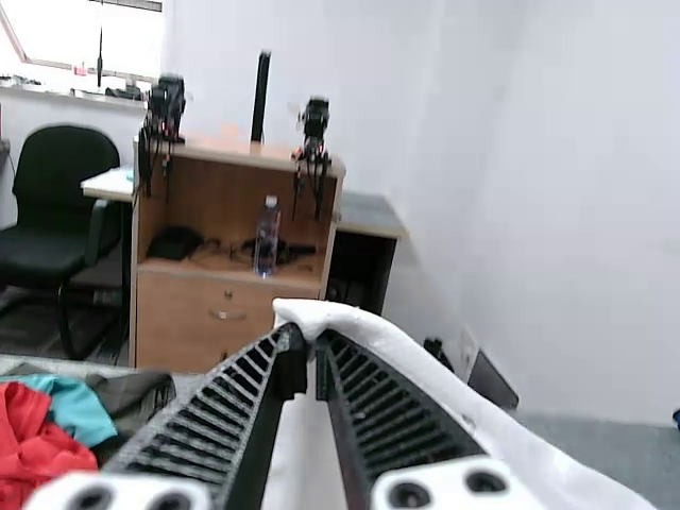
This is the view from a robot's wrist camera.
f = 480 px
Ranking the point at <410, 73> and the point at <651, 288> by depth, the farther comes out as the point at <410, 73>.
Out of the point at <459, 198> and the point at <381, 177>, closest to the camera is the point at <459, 198>.
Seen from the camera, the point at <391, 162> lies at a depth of 5.9 feet.
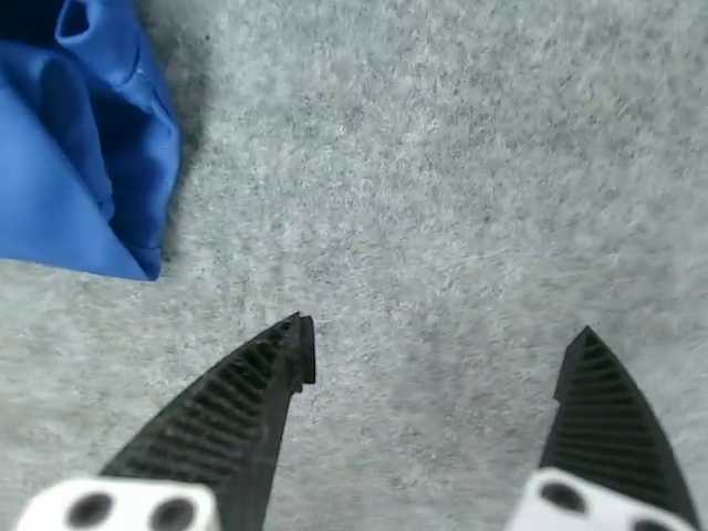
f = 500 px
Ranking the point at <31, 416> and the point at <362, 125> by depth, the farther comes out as the point at <31, 416>.
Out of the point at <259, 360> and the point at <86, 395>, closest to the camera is the point at <259, 360>.
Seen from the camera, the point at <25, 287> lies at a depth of 0.6 feet.
